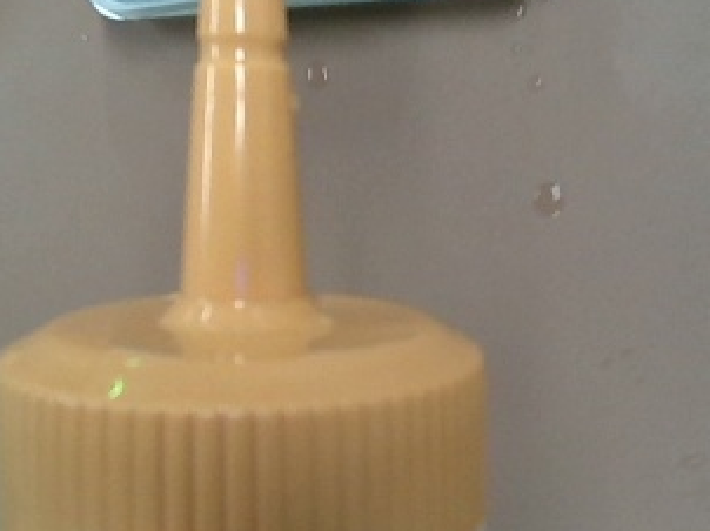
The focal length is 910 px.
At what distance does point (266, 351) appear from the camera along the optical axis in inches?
3.41

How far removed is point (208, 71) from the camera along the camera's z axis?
99 mm

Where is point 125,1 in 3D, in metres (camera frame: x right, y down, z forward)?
(-0.098, -0.113, 0.388)

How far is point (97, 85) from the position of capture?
0.43 m

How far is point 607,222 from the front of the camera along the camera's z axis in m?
0.36

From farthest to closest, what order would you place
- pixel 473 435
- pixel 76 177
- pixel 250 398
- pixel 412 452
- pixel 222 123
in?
1. pixel 76 177
2. pixel 473 435
3. pixel 412 452
4. pixel 222 123
5. pixel 250 398

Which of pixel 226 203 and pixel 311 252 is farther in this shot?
pixel 311 252

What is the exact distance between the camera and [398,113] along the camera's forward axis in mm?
387

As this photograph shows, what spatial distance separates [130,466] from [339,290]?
0.33 meters

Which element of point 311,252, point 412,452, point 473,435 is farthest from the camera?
point 311,252

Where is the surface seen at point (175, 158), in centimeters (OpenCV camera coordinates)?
(-8.4, -5.0, 42.3)

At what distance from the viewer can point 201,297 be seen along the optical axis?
9.3cm

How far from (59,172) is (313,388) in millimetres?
394

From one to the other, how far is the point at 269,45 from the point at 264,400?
4.3 centimetres

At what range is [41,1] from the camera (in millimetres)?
443

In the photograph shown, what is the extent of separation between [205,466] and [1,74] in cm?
42.8

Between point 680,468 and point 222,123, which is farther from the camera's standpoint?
point 680,468

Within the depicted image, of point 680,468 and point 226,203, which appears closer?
point 226,203

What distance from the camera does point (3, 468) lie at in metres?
0.08

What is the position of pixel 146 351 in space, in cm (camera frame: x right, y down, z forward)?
(-2.0, 0.8, 8.5)

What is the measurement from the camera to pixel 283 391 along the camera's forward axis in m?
0.08

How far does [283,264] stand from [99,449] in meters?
0.03

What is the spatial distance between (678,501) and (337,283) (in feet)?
0.54
